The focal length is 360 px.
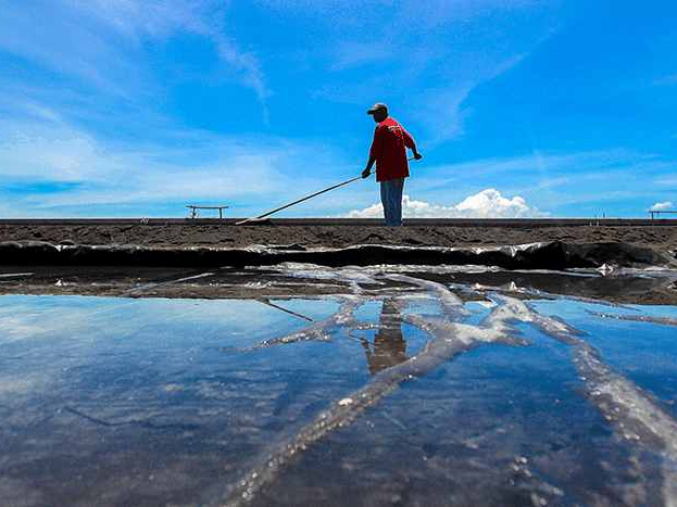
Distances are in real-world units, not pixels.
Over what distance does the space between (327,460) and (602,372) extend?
2.62 feet

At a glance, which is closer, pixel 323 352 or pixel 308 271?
pixel 323 352

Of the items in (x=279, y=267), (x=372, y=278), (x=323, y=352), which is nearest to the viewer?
(x=323, y=352)

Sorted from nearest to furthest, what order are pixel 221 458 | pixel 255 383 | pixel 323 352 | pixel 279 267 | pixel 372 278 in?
pixel 221 458 < pixel 255 383 < pixel 323 352 < pixel 372 278 < pixel 279 267

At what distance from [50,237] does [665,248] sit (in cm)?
811

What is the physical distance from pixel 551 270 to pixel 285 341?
3.30 metres

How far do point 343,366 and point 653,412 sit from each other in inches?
27.4

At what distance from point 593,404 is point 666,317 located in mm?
1253

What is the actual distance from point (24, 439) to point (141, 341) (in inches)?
22.7

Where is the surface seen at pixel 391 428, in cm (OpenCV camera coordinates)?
(10, 34, 69)

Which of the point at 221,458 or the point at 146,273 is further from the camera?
the point at 146,273

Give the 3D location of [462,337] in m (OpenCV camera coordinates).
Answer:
(0.44, 0.30, 1.29)

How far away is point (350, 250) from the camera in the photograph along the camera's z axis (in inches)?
149

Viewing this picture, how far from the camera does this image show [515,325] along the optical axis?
1.49 meters

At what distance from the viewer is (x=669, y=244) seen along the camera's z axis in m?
4.75

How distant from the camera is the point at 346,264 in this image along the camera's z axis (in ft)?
12.4

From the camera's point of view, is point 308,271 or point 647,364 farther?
point 308,271

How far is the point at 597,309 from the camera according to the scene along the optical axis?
71.4 inches

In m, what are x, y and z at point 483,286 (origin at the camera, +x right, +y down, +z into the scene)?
(1.06, 0.24, 2.65)

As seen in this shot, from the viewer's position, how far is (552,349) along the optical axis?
3.85 feet

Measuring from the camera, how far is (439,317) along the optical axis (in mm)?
1602

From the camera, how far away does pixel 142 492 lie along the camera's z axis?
0.53m

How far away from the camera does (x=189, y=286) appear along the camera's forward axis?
2.61 meters
